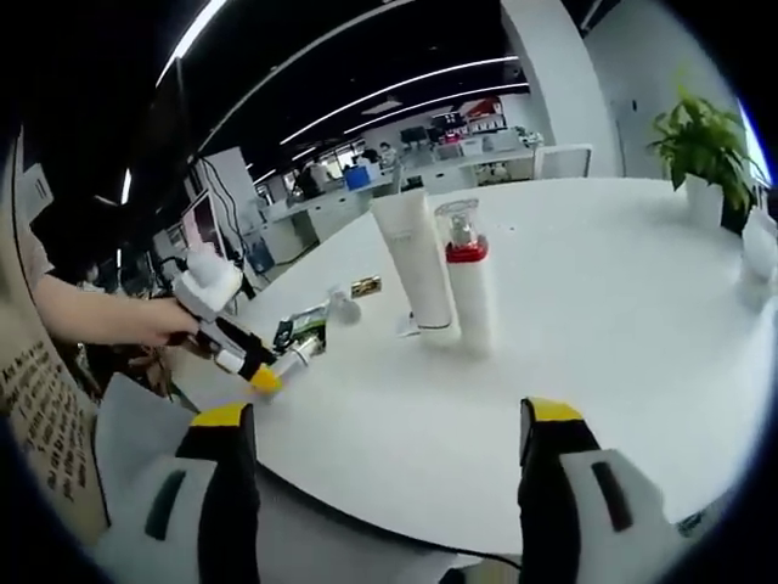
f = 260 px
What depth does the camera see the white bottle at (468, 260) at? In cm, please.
Depth: 21.9 cm.
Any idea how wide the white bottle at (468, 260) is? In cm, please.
Looks like 3.8 cm.
